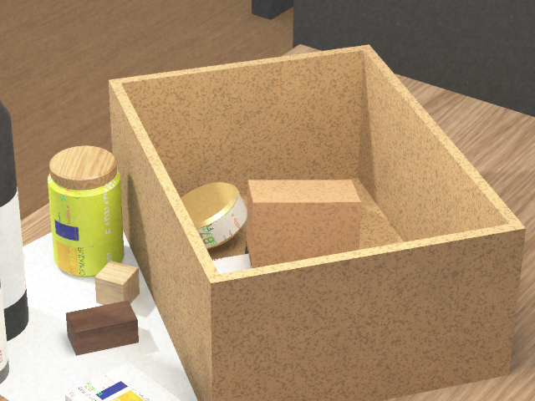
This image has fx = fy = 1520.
Looking at this photo, what's the depth of the can near [216, 212] (m)? The can near [216, 212] sits about 1.62m away.
Taking 1m as the threshold, is the jar near [85, 210] beyond it from the camera? Yes
How far apart are the jar near [85, 210] and the block near [117, 283] in real space, point to point (m)? Best guess: 0.08m.
Work out how far the block near [117, 283] is from the camera's viewpoint. (in m) Approximately 1.55m.
